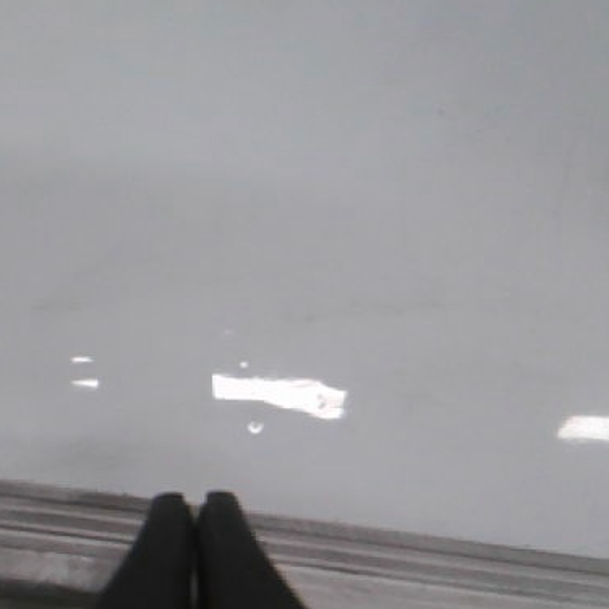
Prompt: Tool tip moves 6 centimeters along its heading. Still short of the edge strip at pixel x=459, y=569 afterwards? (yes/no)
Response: no

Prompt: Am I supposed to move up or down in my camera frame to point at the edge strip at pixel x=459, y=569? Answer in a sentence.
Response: Head down to aim at the edge strip at pixel x=459, y=569.

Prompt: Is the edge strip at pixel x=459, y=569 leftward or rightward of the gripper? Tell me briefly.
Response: Right!

